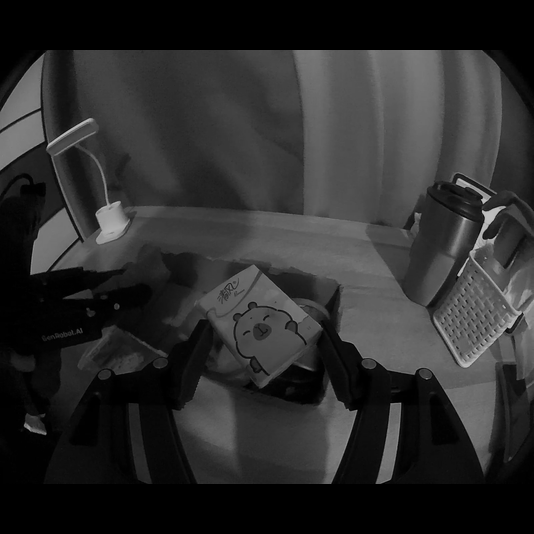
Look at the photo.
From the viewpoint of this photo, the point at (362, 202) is 0.379 m away.
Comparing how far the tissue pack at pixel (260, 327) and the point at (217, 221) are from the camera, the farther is the point at (217, 221).
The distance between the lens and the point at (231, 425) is 0.157 m.
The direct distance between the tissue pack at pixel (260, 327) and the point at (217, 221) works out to 0.394 m.
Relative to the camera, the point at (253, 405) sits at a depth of 0.174 m.
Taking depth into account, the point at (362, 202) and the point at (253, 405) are 0.405 m apart.
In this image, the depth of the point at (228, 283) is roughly 0.126 m.
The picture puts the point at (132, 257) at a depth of 0.374 m.
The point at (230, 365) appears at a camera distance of 0.171 m.
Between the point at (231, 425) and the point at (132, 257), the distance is 0.377 m.
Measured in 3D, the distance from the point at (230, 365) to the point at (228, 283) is 0.091 m.
